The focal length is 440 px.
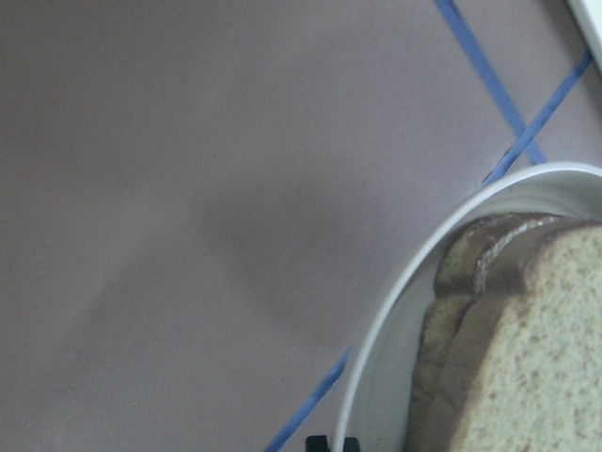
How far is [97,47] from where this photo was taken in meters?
0.183

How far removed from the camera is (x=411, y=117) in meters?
0.255

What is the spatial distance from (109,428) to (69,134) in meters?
0.150

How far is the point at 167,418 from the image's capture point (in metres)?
0.239

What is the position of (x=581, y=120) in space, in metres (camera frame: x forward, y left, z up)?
(0.312, -0.201, 0.078)

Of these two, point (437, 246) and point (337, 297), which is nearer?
point (437, 246)

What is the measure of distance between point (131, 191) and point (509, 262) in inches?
6.36

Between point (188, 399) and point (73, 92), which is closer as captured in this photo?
point (73, 92)

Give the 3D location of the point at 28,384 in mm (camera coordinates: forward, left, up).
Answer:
(205, 129, -74)

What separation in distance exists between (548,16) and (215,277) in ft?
0.855

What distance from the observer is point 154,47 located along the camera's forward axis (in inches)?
7.56

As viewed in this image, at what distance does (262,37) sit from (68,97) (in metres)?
0.091

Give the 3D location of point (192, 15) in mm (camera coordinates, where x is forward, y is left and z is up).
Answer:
(195, 49, 95)

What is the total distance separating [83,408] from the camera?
219 mm

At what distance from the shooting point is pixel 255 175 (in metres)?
0.225

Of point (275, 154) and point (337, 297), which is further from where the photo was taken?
point (337, 297)

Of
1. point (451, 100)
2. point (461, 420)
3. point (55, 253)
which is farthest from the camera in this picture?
point (451, 100)

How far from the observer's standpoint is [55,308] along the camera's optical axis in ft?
0.663

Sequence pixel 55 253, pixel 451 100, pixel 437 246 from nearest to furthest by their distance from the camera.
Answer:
pixel 437 246 < pixel 55 253 < pixel 451 100

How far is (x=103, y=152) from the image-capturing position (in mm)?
194

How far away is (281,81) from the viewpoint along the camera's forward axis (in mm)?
219

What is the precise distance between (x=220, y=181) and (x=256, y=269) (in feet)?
0.174

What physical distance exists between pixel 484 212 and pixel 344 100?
101 mm
